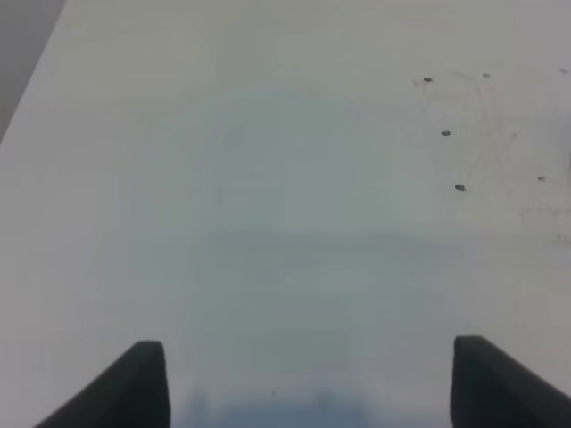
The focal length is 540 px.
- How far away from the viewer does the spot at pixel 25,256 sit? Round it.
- About 41 cm.
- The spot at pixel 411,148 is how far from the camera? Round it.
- About 48 cm.
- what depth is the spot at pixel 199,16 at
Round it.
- About 59 cm.
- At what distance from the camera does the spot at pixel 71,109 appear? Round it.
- About 51 cm.
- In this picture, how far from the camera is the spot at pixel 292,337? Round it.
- About 38 cm.
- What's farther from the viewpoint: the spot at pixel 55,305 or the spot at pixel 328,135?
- The spot at pixel 328,135.
